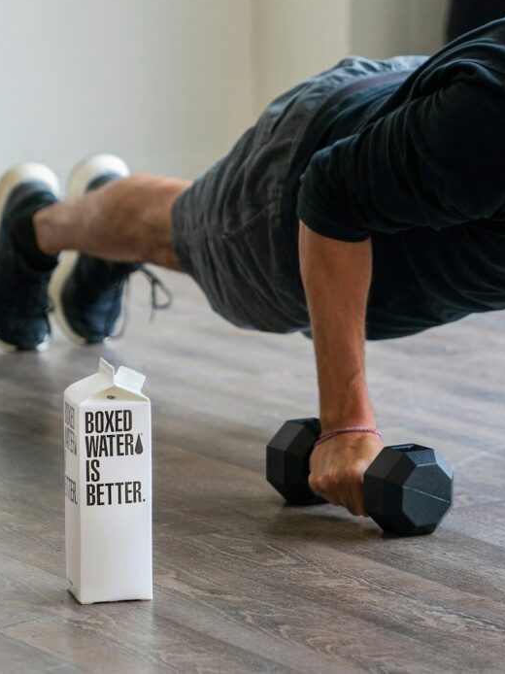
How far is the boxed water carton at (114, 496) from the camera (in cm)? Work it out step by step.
Endpoints: (103, 358), (106, 602)
Actual size: about 23.3 cm
Size in the image = sqrt((106 - 103)^2 + (602 - 358)^2) = 244 px
Focal length: about 2600 px
Depth = focal length * actual size / size in the image = 2600 * 23.3 / 244 = 248.3 cm
